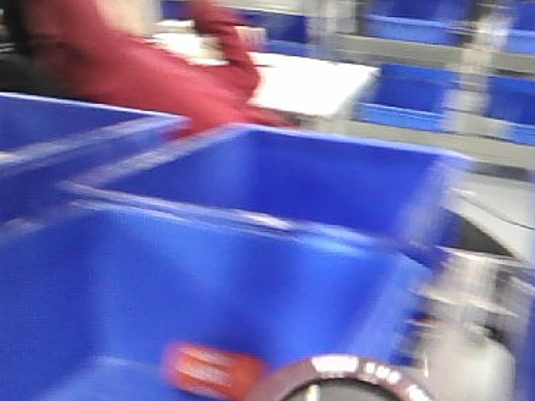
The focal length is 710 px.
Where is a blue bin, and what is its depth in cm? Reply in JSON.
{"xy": [5, 359], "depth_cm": 55.1}
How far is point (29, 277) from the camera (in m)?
0.562
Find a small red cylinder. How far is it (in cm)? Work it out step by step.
Location: (214, 369)
Opposite edges: (208, 397), (217, 349)
Span in pixels = √((217 - 208)² + (397 - 349)²) = 49 px
True span ≈ 4.3 cm
Distance from the camera = focal length × true span / span in pixels = 710 × 4.3 / 49 = 62.3 cm
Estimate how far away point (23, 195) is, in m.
0.737
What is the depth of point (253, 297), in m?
0.638
